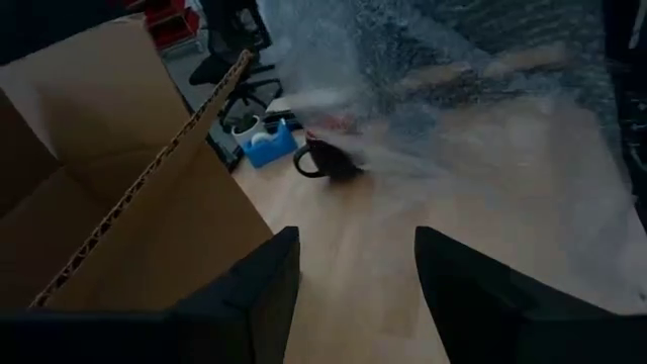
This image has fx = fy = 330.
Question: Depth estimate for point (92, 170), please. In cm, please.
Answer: The camera is 42.1 cm from point (92, 170).

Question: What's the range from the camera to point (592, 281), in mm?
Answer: About 365 mm from the camera.

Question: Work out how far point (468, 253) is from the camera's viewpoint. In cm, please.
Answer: 8.3 cm or so.

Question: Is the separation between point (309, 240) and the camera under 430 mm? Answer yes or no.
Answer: no

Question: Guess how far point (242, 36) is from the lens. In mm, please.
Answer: Roughly 2753 mm.

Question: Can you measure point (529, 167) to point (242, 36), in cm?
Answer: Around 275.7 cm, point to point.

